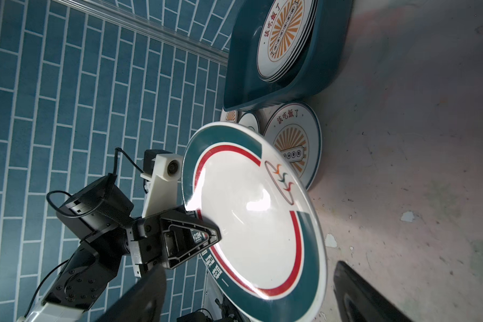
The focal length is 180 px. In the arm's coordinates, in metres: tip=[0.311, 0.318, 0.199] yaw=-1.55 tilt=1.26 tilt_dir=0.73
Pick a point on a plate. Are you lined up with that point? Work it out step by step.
Plate: pixel (252, 217)
Going straight down, the gripper lands at: (311, 266)
Gap right in the picture ≈ -0.050 m
Gap up in the picture ≈ 0.031 m
Picture right, in the arm's axes = (cos(yaw), sin(yaw)) = (cos(-1.55), sin(-1.55)) = (0.021, -1.000)
Picture up, in the arm's axes = (-sin(yaw), cos(yaw)) = (1.000, 0.021)
Move = gap right × picture right + gap up × picture up = -0.050 × (0.021, -1.000) + 0.031 × (1.000, 0.021) = (0.030, 0.051) m
New position = tip + move = (0.311, 0.318) + (0.030, 0.051) = (0.341, 0.369) m
Length of the move = √(0.030² + 0.051²) = 0.059 m
Lined up (within 0.02 m)? 0.059 ≥ 0.02, so no
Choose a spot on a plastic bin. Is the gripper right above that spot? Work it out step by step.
Plastic bin: pixel (313, 78)
Going straight down, the gripper lands at: (311, 266)
Gap right in the picture ≈ -0.040 m
Gap up in the picture ≈ 0.212 m
Picture right, in the arm's axes = (cos(yaw), sin(yaw)) = (cos(-1.55), sin(-1.55)) = (0.021, -1.000)
Picture up, in the arm's axes = (-sin(yaw), cos(yaw)) = (1.000, 0.021)
Move = gap right × picture right + gap up × picture up = -0.040 × (0.021, -1.000) + 0.212 × (1.000, 0.021) = (0.211, 0.044) m
New position = tip + move = (0.311, 0.318) + (0.211, 0.044) = (0.522, 0.362) m
Length of the move = √(0.211² + 0.044²) = 0.216 m
Lined up (within 0.02 m)? 0.216 ≥ 0.02, so no
